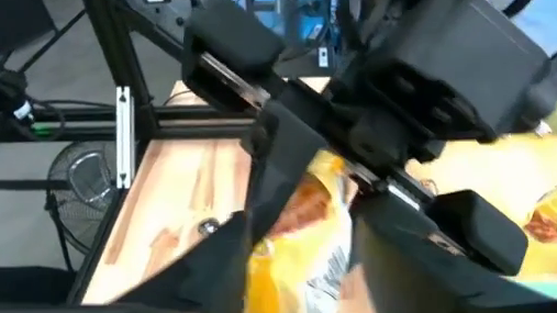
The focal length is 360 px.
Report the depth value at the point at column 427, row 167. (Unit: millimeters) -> I'd estimate 539 mm.
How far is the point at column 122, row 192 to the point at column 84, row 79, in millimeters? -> Close to 2280 mm.
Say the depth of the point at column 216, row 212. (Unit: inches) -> I'd estimate 19.4 in.
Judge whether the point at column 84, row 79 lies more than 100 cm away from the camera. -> Yes
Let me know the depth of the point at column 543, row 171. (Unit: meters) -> Looks like 0.522 m.
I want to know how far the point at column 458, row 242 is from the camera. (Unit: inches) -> Roughly 6.5 in.
